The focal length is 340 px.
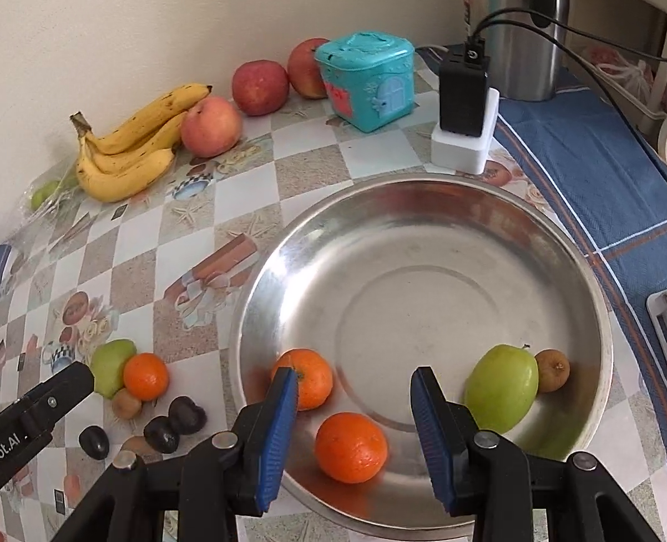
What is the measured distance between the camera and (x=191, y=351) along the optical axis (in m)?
0.243

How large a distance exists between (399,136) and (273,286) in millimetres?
199

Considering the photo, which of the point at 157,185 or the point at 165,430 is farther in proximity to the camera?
the point at 157,185

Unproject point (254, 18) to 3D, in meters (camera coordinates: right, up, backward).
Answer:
(-0.110, 0.343, -0.359)

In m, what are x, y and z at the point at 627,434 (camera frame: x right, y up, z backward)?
(0.189, -0.103, -0.138)

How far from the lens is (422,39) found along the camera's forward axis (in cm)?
41.2

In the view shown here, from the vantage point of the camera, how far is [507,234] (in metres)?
0.219

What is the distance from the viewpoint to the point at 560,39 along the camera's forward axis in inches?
10.05

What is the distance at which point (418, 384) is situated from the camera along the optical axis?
0.103 metres

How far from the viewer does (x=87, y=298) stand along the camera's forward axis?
0.997 ft

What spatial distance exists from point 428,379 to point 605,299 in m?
0.186

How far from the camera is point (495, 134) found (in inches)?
11.60

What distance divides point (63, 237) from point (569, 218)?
61.8cm

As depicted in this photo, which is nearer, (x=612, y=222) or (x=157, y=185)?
(x=612, y=222)

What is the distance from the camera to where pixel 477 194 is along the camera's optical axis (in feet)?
0.733

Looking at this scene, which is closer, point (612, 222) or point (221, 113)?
point (612, 222)

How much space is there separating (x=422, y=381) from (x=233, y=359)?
132 millimetres
